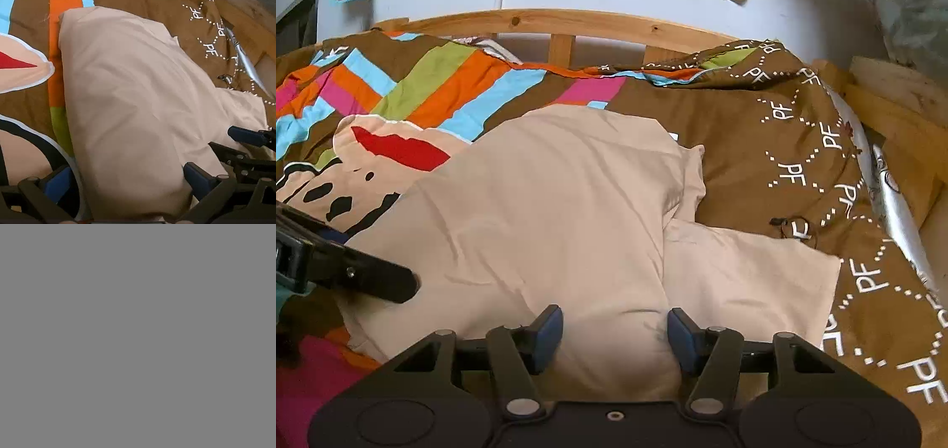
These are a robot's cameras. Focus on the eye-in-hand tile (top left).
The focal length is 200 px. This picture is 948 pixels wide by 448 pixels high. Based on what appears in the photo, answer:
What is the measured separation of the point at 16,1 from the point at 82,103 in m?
0.274

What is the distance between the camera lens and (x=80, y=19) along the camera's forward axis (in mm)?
234

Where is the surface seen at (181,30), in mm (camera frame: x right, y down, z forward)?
(94, -172, 396)

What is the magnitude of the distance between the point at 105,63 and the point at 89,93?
3.6 centimetres

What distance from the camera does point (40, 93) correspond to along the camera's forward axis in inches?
8.30

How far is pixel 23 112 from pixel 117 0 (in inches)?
13.10

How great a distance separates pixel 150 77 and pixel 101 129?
0.072 m

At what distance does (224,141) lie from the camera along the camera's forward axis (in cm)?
25.0

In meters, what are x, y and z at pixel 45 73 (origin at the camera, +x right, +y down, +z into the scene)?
(-0.115, -0.049, 0.230)

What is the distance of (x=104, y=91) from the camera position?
0.163 metres

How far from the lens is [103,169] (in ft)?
0.438

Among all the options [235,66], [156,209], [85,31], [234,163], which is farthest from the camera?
[235,66]

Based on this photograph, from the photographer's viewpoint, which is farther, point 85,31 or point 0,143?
point 85,31

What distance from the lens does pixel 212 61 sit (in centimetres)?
38.6

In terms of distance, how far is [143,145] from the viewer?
13.8 centimetres

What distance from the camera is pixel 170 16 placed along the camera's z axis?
40.5cm

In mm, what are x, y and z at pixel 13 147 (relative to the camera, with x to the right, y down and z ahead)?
(-109, 30, 150)

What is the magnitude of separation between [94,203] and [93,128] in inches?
2.21

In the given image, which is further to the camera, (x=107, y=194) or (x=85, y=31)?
(x=85, y=31)

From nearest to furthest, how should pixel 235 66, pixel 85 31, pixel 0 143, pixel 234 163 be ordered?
pixel 0 143 < pixel 234 163 < pixel 85 31 < pixel 235 66

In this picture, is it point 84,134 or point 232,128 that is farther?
point 232,128

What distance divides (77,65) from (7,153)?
0.106m

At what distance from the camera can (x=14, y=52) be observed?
0.733ft
